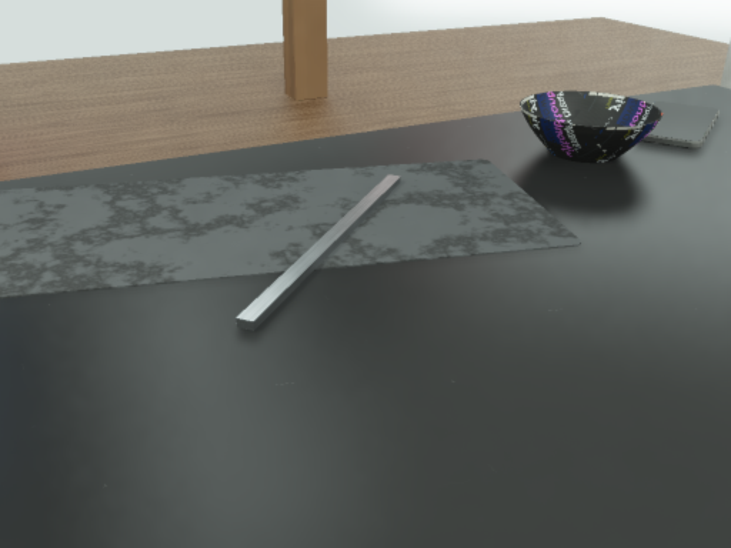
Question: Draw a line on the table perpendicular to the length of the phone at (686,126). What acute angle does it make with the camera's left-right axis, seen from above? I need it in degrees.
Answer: 29

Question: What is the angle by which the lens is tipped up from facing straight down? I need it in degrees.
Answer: 63

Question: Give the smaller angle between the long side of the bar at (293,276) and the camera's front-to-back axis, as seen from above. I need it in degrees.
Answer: 20

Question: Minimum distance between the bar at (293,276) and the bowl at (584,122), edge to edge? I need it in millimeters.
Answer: 153

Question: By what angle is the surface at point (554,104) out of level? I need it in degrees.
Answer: 58

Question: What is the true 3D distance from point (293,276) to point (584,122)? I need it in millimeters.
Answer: 452

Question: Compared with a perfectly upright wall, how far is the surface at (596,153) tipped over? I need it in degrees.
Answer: 42

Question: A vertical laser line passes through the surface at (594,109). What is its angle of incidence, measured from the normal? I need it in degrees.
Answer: 56

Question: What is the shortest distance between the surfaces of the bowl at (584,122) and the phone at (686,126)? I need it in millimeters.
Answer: 27

